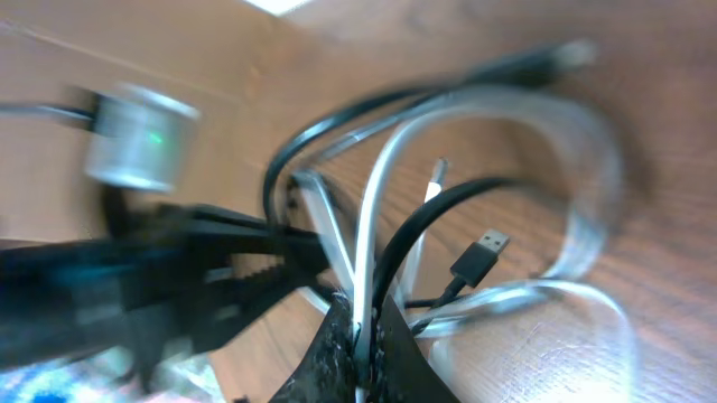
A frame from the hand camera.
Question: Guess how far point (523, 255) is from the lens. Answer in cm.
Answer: about 28.3 centimetres

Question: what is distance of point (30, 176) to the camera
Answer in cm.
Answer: about 69.2 centimetres

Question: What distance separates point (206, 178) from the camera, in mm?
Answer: about 869 millimetres

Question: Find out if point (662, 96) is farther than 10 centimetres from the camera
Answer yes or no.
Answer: yes

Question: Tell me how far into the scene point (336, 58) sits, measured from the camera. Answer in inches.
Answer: about 22.3 inches

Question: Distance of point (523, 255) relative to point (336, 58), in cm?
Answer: about 42.0 centimetres

